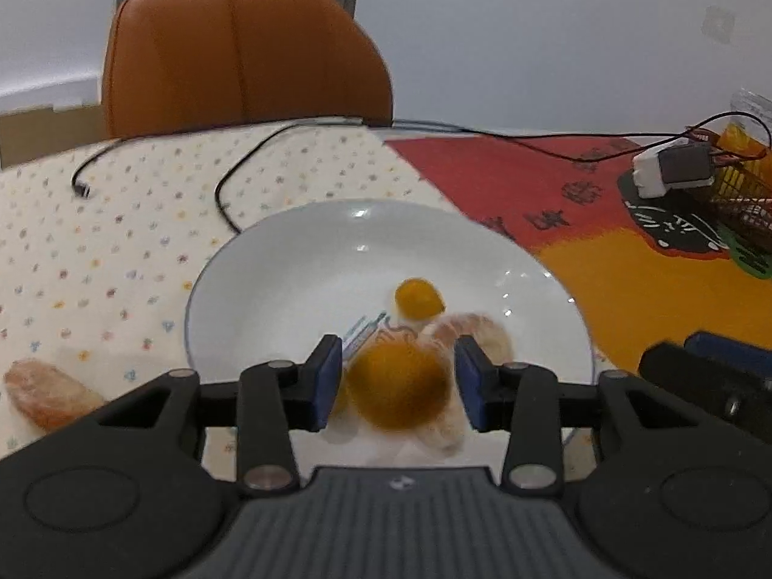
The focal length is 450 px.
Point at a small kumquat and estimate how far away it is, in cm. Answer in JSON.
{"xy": [418, 299], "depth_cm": 24.5}
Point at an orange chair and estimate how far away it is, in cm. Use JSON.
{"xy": [242, 58], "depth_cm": 58.1}
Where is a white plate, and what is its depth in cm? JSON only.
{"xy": [297, 270], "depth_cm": 25.6}
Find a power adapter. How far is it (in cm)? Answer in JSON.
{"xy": [673, 173], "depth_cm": 45.0}
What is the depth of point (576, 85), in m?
0.807
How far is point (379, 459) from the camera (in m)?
0.176
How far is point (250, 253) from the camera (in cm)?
24.0
